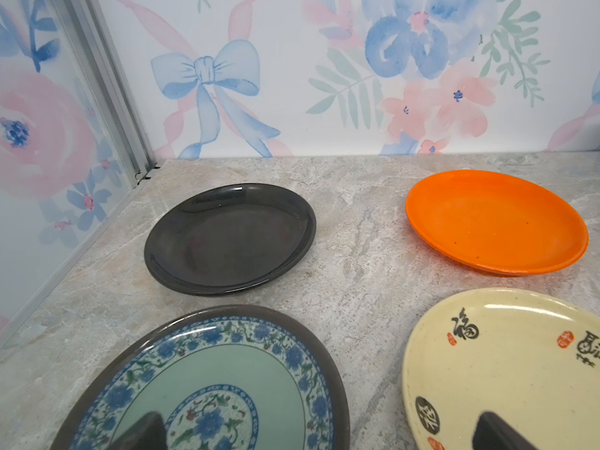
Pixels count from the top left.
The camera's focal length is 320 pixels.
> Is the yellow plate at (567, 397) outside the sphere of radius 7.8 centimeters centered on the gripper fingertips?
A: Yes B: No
A
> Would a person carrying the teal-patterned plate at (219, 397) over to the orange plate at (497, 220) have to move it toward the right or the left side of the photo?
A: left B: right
B
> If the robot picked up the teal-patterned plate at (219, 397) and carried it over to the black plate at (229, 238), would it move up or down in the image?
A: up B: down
A
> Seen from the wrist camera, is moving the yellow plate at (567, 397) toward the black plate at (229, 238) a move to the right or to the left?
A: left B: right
A
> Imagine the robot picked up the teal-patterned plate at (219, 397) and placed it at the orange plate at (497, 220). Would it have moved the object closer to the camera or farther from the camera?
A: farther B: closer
A
